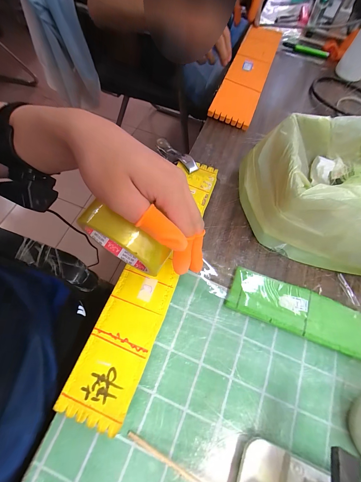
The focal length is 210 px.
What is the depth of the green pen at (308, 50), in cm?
51.7
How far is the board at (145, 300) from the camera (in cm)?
28.3
